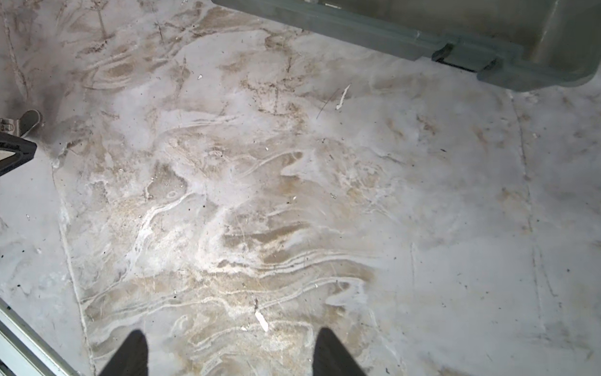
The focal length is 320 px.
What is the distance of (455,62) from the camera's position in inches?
8.26

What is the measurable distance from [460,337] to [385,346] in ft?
0.156

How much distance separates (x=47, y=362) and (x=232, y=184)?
23.4 cm

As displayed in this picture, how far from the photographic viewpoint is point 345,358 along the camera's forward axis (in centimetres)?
8.7

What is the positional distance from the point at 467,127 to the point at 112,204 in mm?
273

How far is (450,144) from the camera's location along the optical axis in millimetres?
243

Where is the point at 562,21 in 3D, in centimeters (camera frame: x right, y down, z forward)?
(15.4, -9.6, 22.8)

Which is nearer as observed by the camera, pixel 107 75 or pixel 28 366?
pixel 107 75

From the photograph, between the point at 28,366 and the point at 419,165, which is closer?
the point at 419,165

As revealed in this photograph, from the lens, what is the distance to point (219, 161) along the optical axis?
0.813 ft

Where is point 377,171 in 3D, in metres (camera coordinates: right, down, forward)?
(0.051, -0.012, 0.246)

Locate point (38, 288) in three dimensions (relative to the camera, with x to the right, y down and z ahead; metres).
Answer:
(-0.239, 0.088, 0.261)

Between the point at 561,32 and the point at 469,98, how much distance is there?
55 millimetres

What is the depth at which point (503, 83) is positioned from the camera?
0.225 meters

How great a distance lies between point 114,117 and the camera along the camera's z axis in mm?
247

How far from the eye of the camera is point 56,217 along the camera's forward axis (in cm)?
25.6

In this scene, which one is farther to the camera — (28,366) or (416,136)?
(28,366)

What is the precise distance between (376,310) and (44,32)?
35.0 cm

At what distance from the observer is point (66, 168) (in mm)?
252

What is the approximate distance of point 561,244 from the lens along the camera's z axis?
24.7 centimetres
